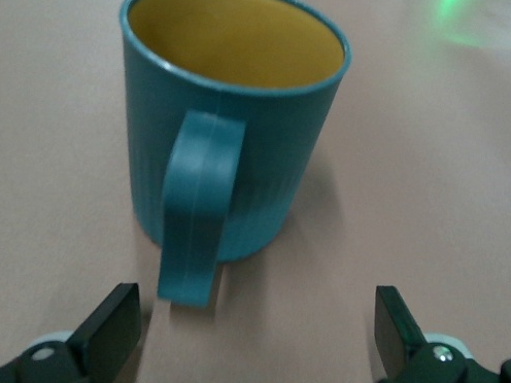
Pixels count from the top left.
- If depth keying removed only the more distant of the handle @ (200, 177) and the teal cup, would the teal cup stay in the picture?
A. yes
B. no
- B. no
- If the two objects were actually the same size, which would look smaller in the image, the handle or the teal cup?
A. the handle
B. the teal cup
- B. the teal cup
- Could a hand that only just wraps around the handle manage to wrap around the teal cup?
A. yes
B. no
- B. no
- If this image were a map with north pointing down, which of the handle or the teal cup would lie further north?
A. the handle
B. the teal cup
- A. the handle
